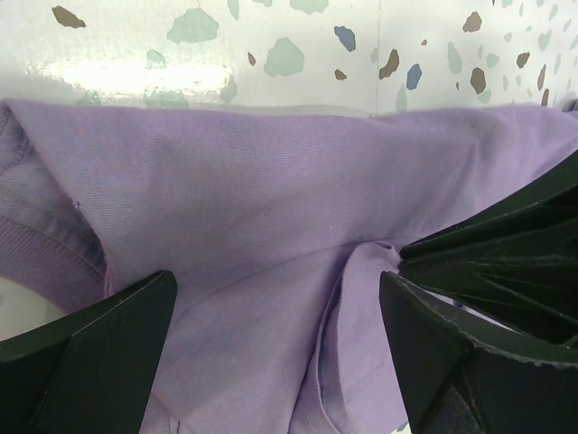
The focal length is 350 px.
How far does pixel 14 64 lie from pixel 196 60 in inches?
2.28

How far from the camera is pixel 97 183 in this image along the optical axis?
108mm

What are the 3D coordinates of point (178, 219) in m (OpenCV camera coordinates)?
(-0.043, 0.000, 0.131)

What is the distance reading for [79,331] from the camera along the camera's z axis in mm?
83

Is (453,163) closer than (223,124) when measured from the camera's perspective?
No

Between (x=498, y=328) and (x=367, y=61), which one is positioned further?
(x=367, y=61)

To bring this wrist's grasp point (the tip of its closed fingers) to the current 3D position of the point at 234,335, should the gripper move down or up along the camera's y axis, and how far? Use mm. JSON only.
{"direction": "down", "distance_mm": 30}

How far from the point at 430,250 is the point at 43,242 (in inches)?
6.47

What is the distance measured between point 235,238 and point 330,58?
3.90 inches

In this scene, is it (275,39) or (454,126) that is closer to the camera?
(275,39)

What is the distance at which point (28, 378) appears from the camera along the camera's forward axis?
0.214 feet

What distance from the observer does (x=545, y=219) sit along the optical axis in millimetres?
144

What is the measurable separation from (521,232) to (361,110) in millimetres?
98

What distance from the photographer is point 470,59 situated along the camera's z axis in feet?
0.77

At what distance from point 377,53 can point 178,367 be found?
7.20 inches

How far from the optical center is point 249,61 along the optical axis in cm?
14.9

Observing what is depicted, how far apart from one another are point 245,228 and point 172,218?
0.04 metres

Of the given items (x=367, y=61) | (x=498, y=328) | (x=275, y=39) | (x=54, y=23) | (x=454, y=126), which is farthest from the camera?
(x=454, y=126)

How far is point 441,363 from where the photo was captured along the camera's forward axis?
0.287ft

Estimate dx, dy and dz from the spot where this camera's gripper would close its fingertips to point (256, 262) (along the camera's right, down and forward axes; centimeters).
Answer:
(-1.0, -0.4, 1.8)

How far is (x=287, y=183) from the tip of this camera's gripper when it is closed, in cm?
4.2

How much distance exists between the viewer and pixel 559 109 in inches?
13.01

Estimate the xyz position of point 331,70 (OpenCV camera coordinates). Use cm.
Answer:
(1.8, -7.4, 17.3)

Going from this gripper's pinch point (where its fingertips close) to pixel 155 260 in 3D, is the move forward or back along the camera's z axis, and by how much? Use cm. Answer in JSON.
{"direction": "back", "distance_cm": 1.8}

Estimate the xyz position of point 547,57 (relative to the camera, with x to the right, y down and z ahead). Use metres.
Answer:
(0.213, -0.137, 0.293)

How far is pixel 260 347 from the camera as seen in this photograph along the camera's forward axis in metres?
0.17

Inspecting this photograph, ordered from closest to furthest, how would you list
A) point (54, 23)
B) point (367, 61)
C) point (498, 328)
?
point (498, 328) → point (54, 23) → point (367, 61)
